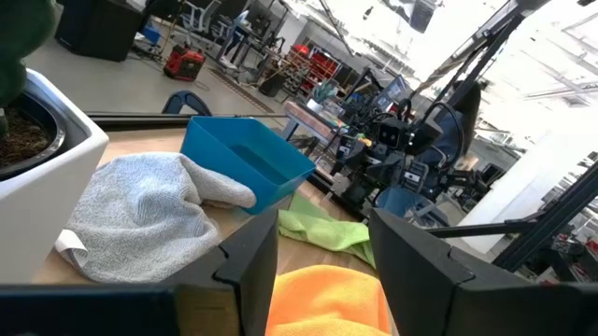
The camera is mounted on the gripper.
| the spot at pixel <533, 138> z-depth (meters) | 3.983 |
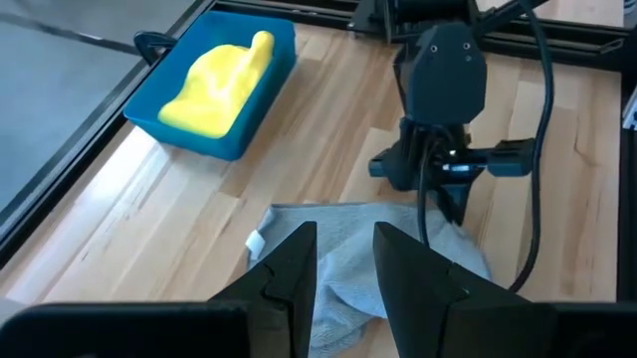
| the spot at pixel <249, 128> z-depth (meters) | 0.480 |
